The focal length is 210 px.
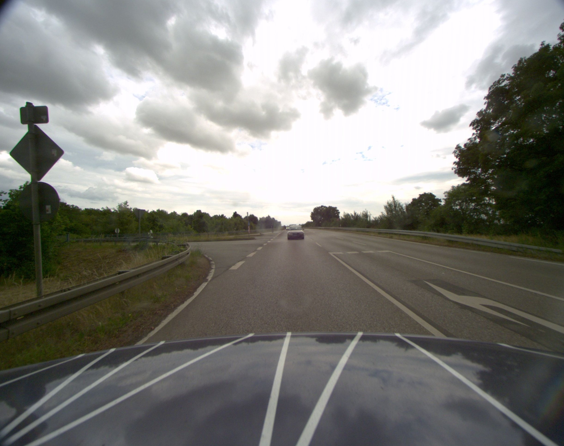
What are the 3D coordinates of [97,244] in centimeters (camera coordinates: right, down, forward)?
(-1388, 163, 1642)

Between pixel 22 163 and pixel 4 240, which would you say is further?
pixel 4 240

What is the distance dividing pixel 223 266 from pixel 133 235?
3897 cm

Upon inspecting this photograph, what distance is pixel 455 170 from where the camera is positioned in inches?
516

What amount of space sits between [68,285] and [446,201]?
178 ft

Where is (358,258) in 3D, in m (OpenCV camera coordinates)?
(3.61, 1.65, 9.71)

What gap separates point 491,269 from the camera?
6.56 m

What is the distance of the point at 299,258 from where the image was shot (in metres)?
10.0

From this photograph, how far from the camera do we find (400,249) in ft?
39.2

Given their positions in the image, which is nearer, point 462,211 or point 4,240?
point 4,240

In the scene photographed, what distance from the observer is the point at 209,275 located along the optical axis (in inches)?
285

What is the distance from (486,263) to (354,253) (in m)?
5.18

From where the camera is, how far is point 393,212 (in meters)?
23.9

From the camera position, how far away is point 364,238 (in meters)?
20.3

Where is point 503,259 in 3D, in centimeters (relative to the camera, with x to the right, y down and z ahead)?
(869, 145, 792)

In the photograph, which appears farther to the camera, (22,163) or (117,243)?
(117,243)

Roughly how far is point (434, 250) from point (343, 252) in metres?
4.75

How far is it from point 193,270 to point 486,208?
151 feet

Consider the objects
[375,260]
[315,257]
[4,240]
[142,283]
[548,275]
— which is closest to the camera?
[142,283]

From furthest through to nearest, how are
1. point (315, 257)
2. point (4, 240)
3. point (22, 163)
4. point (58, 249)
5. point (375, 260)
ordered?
point (58, 249)
point (4, 240)
point (315, 257)
point (375, 260)
point (22, 163)

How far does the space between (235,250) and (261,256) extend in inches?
148

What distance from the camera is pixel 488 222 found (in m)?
34.2

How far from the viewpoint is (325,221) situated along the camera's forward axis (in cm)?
6633
